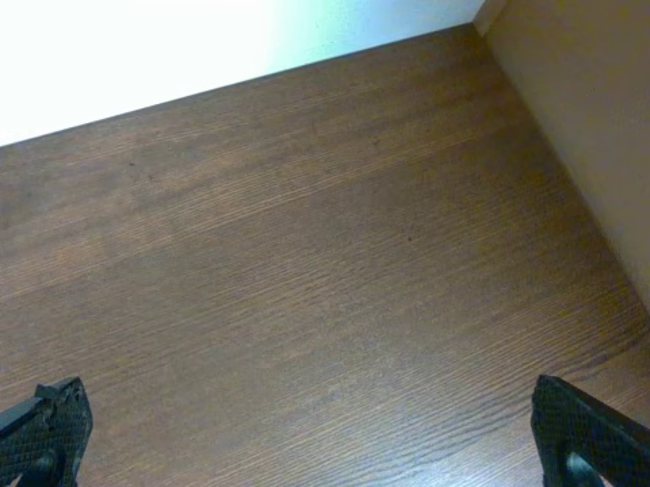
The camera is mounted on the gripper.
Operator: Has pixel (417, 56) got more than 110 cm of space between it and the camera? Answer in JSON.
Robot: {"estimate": false}
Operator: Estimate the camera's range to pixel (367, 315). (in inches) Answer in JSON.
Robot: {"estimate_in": 16.4}
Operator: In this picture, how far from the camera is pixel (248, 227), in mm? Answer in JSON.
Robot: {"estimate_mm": 423}
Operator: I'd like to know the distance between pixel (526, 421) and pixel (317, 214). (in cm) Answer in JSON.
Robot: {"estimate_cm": 27.5}
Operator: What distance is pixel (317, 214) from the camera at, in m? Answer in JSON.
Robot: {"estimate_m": 0.440}
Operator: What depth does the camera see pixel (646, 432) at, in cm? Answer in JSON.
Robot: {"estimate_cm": 7.2}
